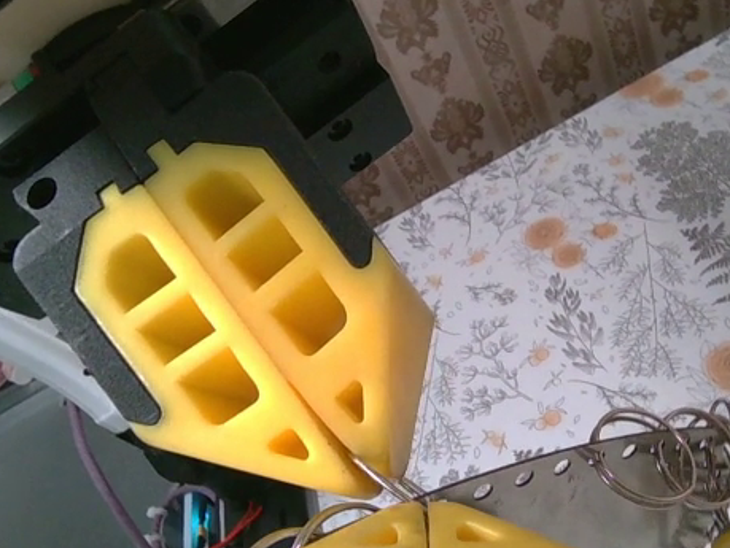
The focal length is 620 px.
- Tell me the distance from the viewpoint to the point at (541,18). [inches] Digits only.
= 27
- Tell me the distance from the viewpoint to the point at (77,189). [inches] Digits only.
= 4
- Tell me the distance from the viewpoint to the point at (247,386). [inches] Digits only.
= 4
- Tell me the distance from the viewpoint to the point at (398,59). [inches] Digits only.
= 26
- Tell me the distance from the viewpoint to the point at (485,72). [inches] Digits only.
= 27
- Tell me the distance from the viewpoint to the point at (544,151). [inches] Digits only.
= 26
